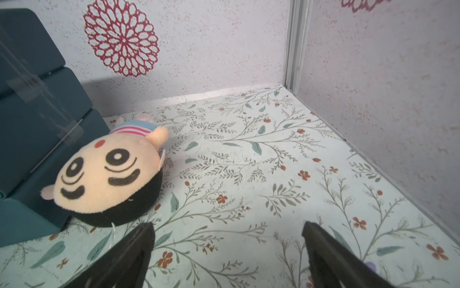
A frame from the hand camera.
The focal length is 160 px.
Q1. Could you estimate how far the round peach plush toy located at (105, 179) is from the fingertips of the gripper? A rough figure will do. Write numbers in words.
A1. Sixteen centimetres.

